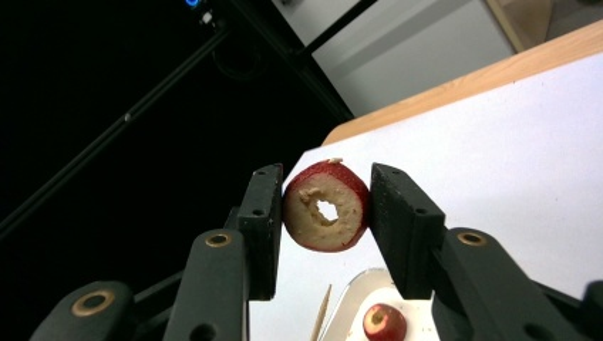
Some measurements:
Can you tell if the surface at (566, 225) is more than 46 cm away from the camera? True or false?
false
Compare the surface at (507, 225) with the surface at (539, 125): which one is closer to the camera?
the surface at (507, 225)
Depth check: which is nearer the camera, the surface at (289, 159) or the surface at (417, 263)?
the surface at (417, 263)
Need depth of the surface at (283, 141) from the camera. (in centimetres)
154.5 cm
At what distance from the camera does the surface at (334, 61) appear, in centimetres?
170.2 cm
